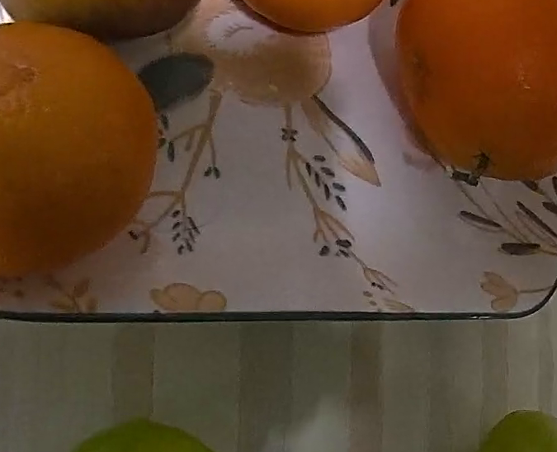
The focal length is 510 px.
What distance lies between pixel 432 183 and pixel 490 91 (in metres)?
0.052

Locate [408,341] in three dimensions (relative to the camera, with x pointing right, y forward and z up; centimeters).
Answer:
(4.8, 17.5, -3.9)

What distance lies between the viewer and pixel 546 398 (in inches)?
7.86

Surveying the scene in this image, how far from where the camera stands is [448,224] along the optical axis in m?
0.186

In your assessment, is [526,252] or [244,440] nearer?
[244,440]

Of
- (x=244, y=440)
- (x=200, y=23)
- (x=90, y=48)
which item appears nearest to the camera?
(x=90, y=48)

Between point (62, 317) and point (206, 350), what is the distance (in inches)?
2.01

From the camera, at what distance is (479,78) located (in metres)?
0.145

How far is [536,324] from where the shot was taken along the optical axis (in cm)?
20.6

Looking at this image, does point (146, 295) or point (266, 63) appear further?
point (266, 63)

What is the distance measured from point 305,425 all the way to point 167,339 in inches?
2.06

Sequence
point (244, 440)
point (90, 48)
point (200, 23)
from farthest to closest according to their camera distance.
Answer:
point (200, 23), point (244, 440), point (90, 48)

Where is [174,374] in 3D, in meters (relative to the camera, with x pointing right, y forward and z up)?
(-0.030, 0.141, -0.043)

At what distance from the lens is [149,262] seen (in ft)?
0.438

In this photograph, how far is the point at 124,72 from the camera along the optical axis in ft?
0.358

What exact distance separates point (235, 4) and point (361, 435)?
6.26 inches

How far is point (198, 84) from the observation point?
0.164m

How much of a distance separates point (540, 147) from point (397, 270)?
66 millimetres

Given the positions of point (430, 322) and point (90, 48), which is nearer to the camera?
point (90, 48)

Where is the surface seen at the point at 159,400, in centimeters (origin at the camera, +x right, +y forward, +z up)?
(-3.4, 13.7, -5.1)

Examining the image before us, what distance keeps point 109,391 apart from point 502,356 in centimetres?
15.6

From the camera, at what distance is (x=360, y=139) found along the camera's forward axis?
181 mm

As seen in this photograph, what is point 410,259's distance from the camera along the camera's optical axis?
17.1 centimetres
